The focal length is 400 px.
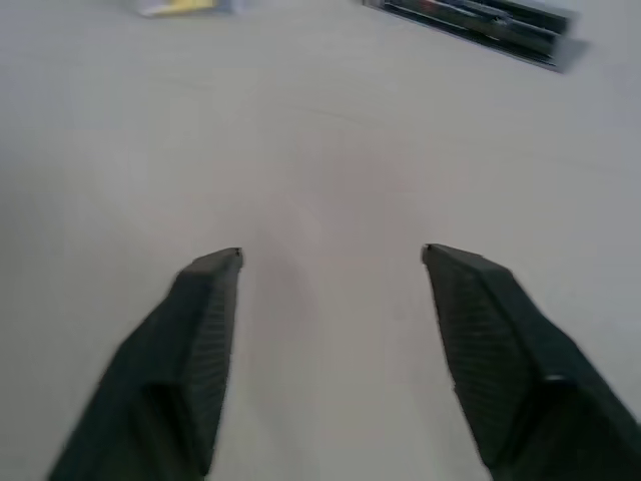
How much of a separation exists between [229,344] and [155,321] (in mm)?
21

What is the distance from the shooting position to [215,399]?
2.81 inches

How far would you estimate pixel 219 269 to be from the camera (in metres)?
0.080

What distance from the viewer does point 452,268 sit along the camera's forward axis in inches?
3.33

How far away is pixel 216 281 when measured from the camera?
0.075 metres

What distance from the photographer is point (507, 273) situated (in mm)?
75

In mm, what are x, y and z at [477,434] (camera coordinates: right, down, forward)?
(30, 36, 72)

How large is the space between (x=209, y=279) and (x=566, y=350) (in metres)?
0.061

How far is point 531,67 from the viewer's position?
14.17 inches

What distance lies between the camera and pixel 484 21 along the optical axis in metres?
0.383

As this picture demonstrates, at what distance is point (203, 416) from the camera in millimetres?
65

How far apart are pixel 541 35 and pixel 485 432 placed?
16.45 inches

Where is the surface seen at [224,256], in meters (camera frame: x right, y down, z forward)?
(-0.020, 0.004, 0.089)

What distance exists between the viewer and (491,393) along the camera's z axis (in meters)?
0.067

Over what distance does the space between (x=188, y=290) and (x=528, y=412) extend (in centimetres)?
5.9

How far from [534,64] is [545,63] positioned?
10mm

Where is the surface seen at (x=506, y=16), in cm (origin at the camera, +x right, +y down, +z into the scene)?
(19.0, -22.1, 38.4)
